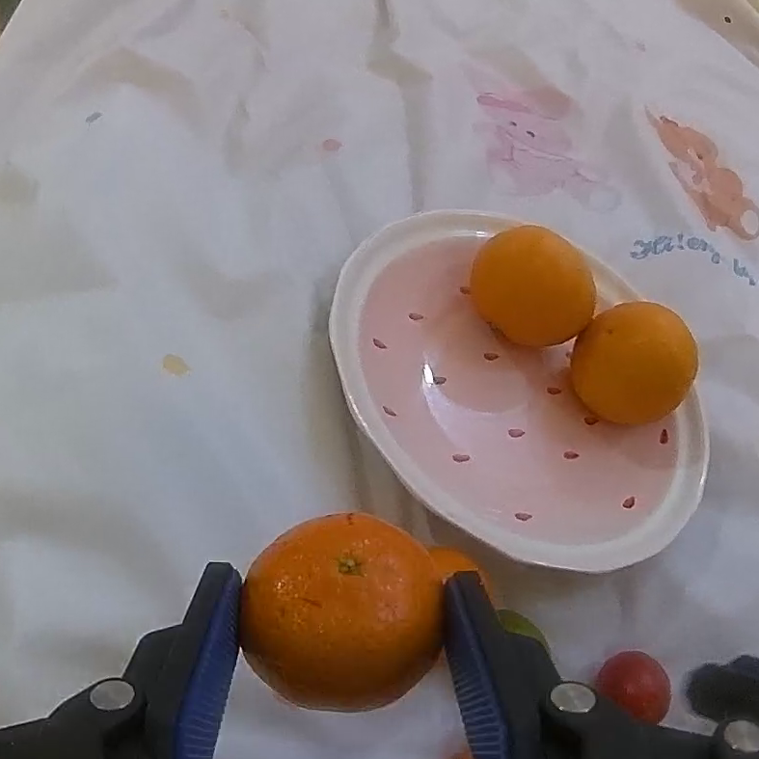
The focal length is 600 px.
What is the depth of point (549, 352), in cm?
29.2
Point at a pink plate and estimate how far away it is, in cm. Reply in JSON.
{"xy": [366, 404], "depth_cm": 22.8}
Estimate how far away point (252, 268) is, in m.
0.260
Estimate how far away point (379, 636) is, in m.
0.102
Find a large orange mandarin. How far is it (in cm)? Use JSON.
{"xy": [342, 611], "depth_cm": 10.3}
